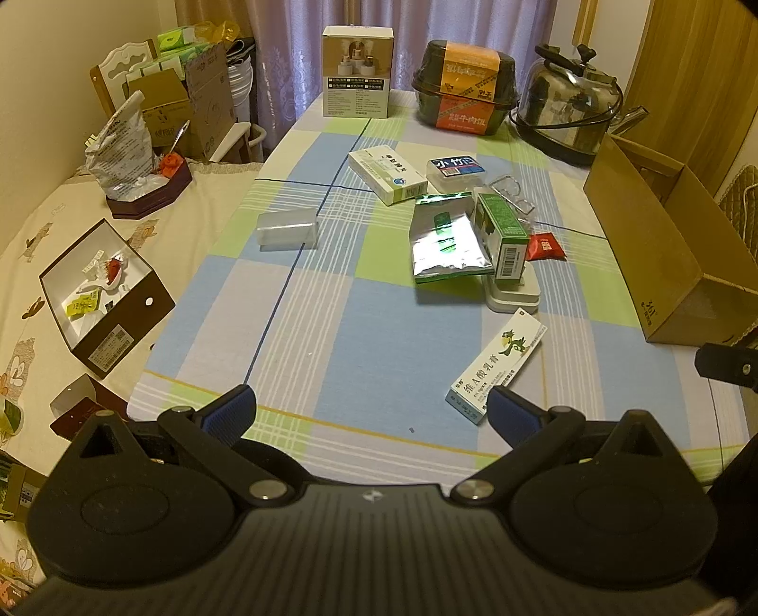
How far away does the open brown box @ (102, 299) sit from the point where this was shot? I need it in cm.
Looks like 69.0 centimetres.
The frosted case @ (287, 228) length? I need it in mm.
I make the frosted case @ (287, 228) about 74 millimetres.
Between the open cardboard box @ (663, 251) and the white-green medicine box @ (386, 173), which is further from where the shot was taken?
The white-green medicine box, by depth.
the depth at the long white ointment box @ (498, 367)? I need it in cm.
I'd say 30.6 centimetres.
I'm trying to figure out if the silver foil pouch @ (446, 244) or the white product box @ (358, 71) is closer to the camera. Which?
The silver foil pouch sits closer.
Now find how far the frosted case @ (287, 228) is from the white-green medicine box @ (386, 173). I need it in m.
Straight line: 0.177 metres.
